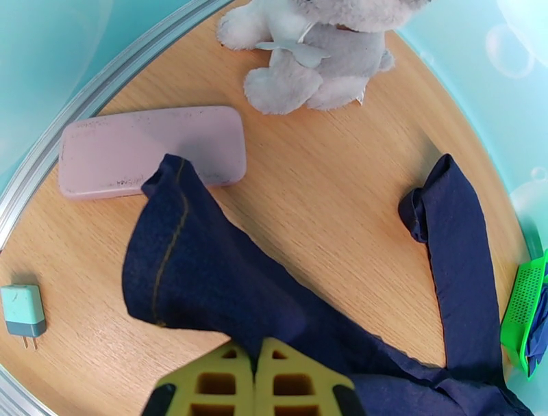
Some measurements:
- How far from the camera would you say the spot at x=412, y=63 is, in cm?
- About 36.2 cm
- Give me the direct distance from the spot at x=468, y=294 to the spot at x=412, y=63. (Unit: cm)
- About 38.4 cm
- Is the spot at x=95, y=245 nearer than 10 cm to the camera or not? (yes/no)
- No
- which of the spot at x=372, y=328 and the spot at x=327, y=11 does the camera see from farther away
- The spot at x=372, y=328
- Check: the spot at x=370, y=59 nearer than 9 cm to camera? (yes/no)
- No
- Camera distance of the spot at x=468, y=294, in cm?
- About 34.9 cm
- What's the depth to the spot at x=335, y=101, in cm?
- About 26.8 cm
